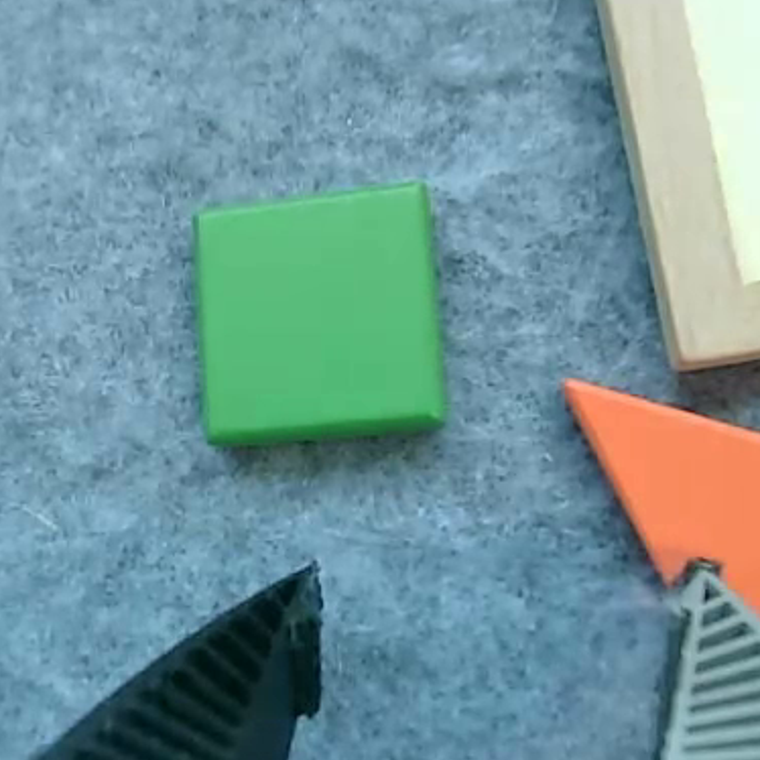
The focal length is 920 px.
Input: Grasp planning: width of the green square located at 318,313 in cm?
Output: 3.4 centimeters
